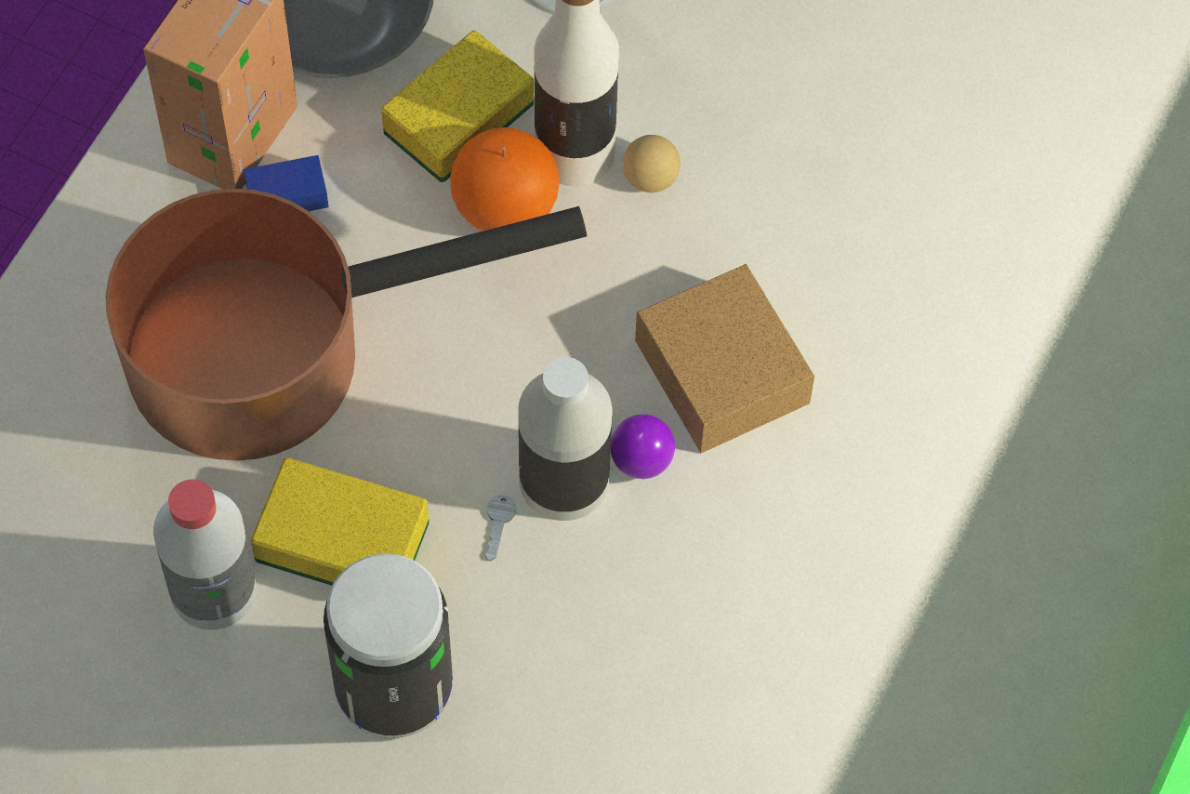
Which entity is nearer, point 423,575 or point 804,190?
point 423,575

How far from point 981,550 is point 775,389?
183 mm

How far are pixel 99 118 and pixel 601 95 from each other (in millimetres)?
1003

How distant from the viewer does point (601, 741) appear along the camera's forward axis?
2.055 m

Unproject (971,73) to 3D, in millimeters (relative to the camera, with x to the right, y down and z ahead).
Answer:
(287, -246, 2304)

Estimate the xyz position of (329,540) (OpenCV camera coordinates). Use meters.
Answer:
(-0.182, 0.099, 2.081)

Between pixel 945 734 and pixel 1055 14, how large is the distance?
0.600 metres

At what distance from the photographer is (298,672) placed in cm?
207.5

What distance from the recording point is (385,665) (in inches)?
76.35

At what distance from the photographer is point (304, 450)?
215.1 cm

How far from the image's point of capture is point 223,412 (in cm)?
207.4

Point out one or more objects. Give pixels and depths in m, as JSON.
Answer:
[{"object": "ball", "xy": [651, 164], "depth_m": 2.217}, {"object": "box", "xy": [221, 85], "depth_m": 2.117}]

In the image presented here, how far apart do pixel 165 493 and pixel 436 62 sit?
0.387 m

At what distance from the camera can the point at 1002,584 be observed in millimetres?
2113

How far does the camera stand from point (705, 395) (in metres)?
2.125

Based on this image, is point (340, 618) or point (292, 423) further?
point (292, 423)

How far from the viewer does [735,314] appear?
215.5 cm
